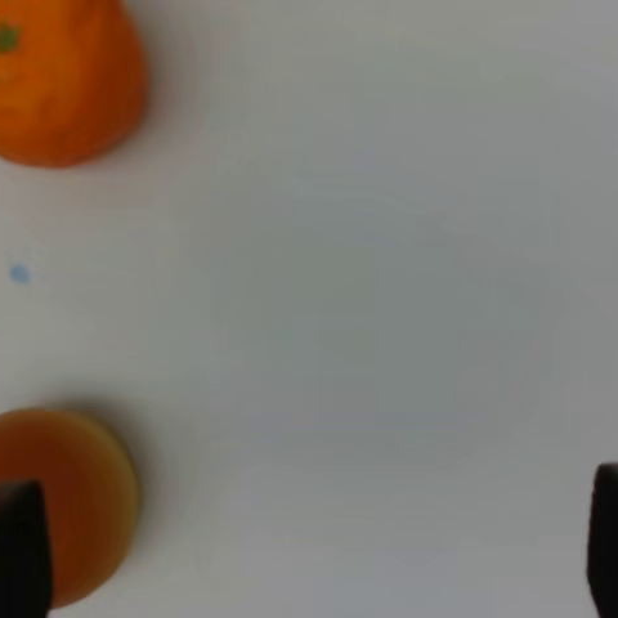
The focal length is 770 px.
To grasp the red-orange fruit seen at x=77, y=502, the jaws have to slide left.
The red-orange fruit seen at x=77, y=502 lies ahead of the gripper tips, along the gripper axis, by 9.4 cm.
